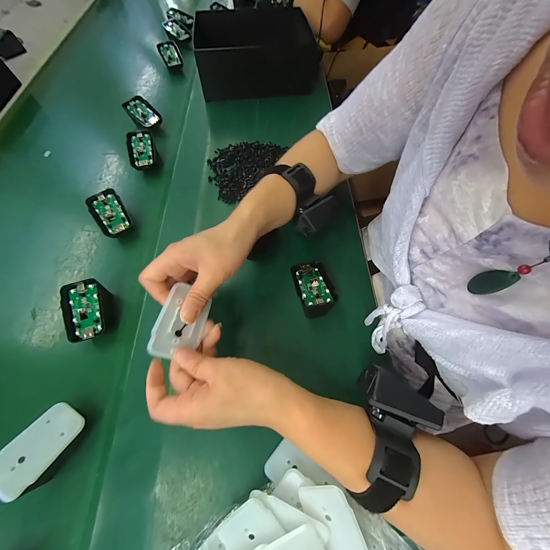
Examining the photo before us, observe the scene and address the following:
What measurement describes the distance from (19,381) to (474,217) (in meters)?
0.877

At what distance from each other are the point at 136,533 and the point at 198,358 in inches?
6.09

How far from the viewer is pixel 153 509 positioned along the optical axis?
0.222m

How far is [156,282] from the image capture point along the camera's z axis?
0.233 metres

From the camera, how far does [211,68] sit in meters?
0.479

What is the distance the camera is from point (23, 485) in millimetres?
207

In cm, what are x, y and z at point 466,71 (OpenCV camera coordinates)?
(13.3, -14.1, 17.2)

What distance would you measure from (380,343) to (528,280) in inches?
5.36

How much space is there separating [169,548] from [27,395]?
586mm

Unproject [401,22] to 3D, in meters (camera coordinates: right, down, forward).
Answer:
(0.441, -0.884, 0.867)

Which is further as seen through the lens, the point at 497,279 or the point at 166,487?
the point at 166,487

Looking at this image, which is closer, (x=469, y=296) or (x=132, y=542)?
(x=469, y=296)

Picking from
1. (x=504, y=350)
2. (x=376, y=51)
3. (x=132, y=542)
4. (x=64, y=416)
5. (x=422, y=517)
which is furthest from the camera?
(x=376, y=51)

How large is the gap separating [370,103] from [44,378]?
0.855 metres

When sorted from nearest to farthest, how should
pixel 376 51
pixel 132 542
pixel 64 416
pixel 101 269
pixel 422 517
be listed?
1. pixel 422 517
2. pixel 132 542
3. pixel 64 416
4. pixel 101 269
5. pixel 376 51

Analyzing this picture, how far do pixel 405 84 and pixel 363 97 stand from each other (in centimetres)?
4.7

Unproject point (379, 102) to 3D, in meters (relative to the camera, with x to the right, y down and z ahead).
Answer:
(0.103, -0.170, 0.244)

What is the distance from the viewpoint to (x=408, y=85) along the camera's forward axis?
0.719 feet

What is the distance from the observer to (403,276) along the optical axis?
23.2 cm

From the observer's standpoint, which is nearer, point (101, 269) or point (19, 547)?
point (19, 547)

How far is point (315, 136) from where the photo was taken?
0.323 metres

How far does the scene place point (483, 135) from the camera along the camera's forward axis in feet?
0.548

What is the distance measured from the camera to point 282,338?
0.307 m
